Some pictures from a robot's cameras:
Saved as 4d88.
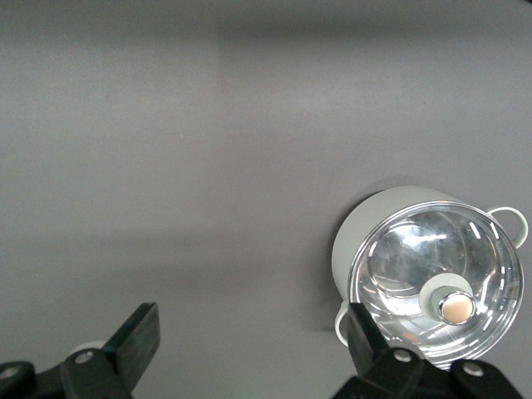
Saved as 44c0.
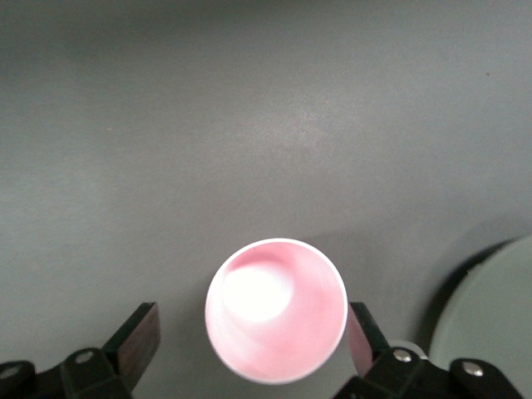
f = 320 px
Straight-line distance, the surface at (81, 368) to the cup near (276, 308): 16 cm.
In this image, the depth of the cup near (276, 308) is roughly 25 cm.
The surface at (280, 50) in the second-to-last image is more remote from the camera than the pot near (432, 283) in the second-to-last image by 9 cm.
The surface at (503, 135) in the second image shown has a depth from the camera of 28 cm.
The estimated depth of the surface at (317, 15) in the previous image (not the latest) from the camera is 50 cm.
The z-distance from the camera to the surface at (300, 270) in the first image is 58 cm.
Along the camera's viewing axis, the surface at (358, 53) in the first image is 51 cm out.
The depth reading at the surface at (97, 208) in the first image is 55 cm.
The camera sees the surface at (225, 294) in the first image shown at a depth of 59 cm.
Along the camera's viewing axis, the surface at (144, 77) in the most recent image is 25 cm out.
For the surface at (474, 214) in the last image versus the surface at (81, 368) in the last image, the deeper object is the surface at (474, 214) in the last image.
